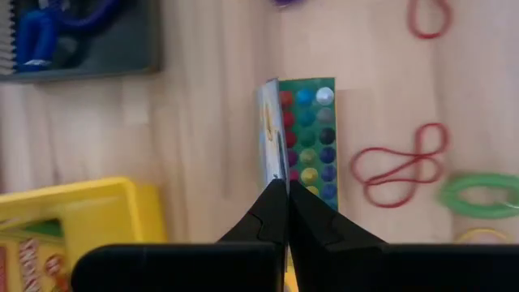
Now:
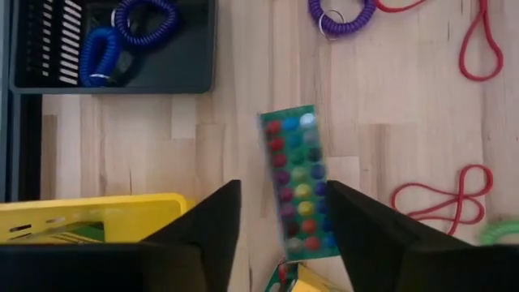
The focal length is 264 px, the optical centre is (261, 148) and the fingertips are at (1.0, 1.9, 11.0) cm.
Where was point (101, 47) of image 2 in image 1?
[35, 32]
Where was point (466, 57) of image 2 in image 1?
[417, 14]
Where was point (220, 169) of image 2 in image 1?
[177, 154]
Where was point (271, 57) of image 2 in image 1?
[220, 31]
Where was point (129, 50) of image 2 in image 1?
[70, 35]
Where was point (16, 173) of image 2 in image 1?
out of view
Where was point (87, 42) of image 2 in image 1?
[19, 27]
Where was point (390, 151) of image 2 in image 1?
[347, 117]
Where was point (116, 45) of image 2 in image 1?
[51, 29]
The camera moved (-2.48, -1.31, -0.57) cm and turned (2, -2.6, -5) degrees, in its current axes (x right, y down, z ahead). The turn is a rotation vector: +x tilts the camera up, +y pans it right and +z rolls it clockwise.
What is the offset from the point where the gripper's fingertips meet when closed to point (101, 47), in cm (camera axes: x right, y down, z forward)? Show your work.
Same point in image 1: (35, 32)
Lens distortion: small
Corrected for the turn = (35, 32) rotated by (-2, 2.6, 5) degrees = (68, 29)
Shift in x = 68 - 101 = -33 px
Pixels from centre = 68 - 261 = -193 px
Depth = (focal length * move right - pixels from centre * move ahead) / shift = (264 * (-2.48) - (-193) * (-0.57)) / (-33) = (-654.72 - 110.01) / (-33) = -764.73 / (-33) = 23.2 cm
Right of the camera: about -14.3 cm
Down from the camera: about -9.0 cm
Offset = (right, down, depth) - fingertips = (-14.3, -9.0, 23.2) - (1.0, 1.9, 11.0) = (-15.3, -10.9, 12.2) cm
Between the fingers? no
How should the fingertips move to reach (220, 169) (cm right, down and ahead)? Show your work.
Same point in image 1: (177, 154)
Lens distortion: small
Corrected for the turn = (177, 154) rotated by (-2, 2.6, 5) degrees = (189, 156)
Shift in x = 189 - 220 = -31 px
Pixels from centre = 189 - 261 = -72 px
Depth = (focal length * move right - pixels from centre * move ahead) / shift = (264 * (-2.48) - (-72) * (-0.57)) / (-31) = (-654.72 - 41.04) / (-31) = -695.76 / (-31) = 22.4 cm
Right of the camera = (x - centre x) * depth / focal length = (220 - 261) * 22.4 / 264 = -3.5 cm
Down from the camera = (y - centre y) * depth / focal length = (169 - 148) * 22.4 / 264 = 1.8 cm
Offset = (right, down, depth) - fingertips = (-3.5, 1.8, 22.4) - (1.0, 1.9, 11.0) = (-4.5, -0.1, 11.4) cm
Between the fingers? no
